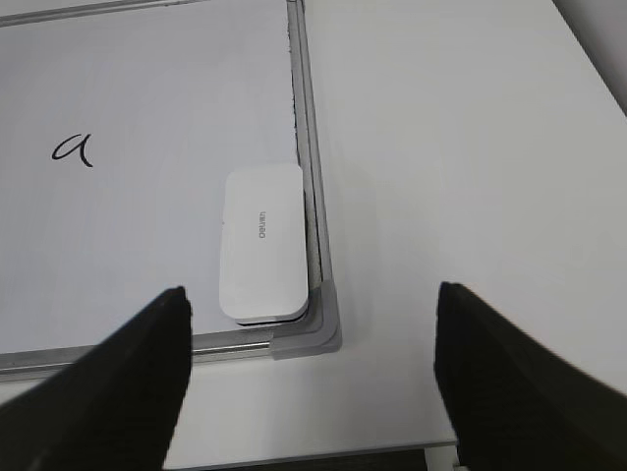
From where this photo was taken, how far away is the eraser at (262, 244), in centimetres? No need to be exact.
34
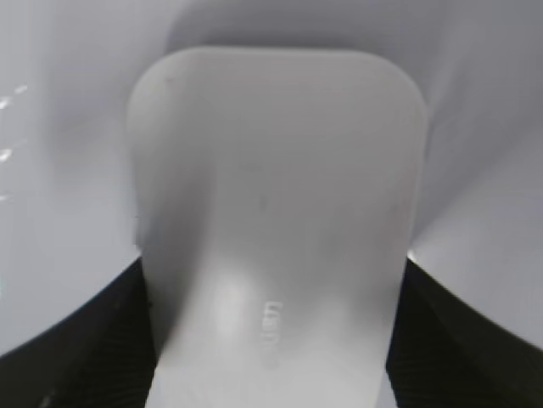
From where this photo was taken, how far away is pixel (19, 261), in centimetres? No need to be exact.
15
